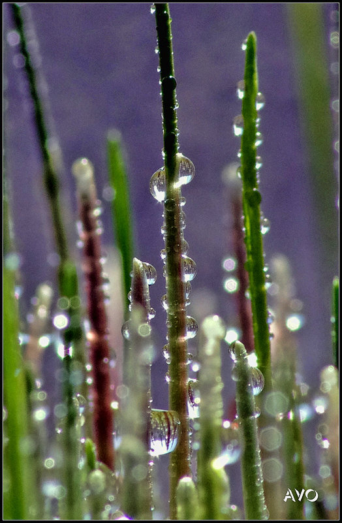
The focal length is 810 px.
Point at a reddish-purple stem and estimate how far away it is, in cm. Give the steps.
Position in the image: (96, 332)
Endpoints: (91, 192), (108, 467)
Span in the image = √((108 - 91)² + (467 - 192)²) = 276 px
True span ≈ 2.7 cm
Depth = focal length · true span / span in the image = 810 · 2.7 / 276 = 7.9 cm
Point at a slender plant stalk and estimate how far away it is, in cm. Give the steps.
Position in the image: (254, 213)
Endpoints: (248, 35), (267, 388)
Span in the image = √((267 - 248)² + (388 - 35)²) = 354 px
True span ≈ 3.0 cm
Depth = focal length · true span / span in the image = 810 · 3.0 / 354 = 6.9 cm
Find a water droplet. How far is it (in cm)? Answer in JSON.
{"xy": [164, 431], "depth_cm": 6.3}
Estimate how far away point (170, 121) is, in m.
0.064
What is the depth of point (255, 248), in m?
0.070
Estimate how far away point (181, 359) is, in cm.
6.5
